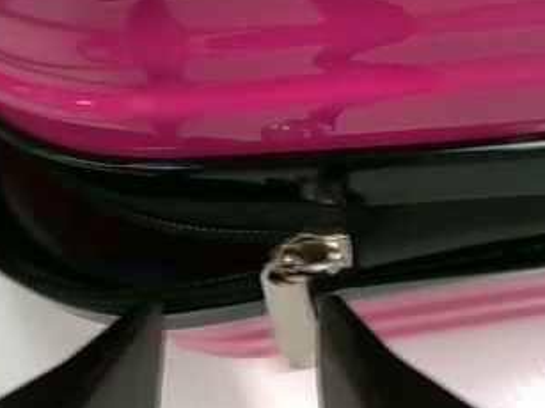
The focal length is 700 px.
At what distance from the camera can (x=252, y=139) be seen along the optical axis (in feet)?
0.375

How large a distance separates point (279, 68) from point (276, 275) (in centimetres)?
5.3

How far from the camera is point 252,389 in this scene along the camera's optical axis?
0.838 ft

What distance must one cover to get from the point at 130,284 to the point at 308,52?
0.229 ft

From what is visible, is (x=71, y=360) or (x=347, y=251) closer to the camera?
(x=71, y=360)

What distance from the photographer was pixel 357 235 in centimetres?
13.6

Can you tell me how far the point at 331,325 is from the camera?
4.86 inches

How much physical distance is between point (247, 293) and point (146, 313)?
2.4 centimetres

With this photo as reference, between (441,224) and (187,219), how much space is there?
0.157ft

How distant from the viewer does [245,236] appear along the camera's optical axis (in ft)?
0.445

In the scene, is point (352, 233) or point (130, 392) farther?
point (352, 233)

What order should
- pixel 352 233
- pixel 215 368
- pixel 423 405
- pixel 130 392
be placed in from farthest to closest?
pixel 215 368 → pixel 352 233 → pixel 130 392 → pixel 423 405

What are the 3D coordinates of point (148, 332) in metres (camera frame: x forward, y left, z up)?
(0.125, 0.022, -0.023)

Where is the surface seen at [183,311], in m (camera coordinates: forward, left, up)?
(0.149, 0.019, -0.023)

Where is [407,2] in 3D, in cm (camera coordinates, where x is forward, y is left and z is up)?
(9.1, -1.7, 2.6)

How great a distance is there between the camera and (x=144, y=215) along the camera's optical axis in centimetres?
13.0

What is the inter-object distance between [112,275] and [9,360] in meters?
0.154

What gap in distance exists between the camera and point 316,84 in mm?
104

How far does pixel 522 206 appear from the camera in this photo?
0.428 ft

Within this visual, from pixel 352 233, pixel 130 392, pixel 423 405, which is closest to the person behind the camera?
pixel 423 405

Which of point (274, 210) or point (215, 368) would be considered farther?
point (215, 368)

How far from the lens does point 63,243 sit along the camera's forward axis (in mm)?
145

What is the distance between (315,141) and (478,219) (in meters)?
0.039
